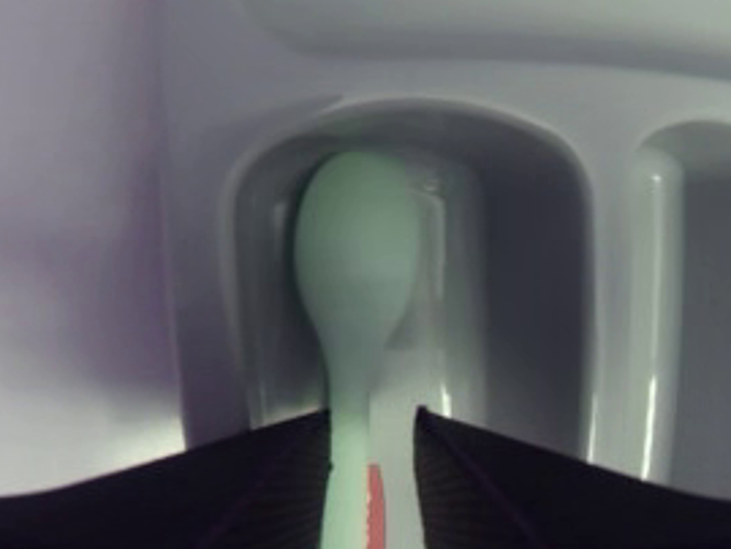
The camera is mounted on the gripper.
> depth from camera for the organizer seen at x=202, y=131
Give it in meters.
0.087 meters.
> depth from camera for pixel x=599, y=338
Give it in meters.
0.102 meters.
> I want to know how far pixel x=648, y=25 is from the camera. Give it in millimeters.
143 millimeters.
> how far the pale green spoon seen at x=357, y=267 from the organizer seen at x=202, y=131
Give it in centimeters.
3.7 centimeters.
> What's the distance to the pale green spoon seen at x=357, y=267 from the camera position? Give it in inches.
4.3 inches.
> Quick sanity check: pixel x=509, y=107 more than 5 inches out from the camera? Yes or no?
No.
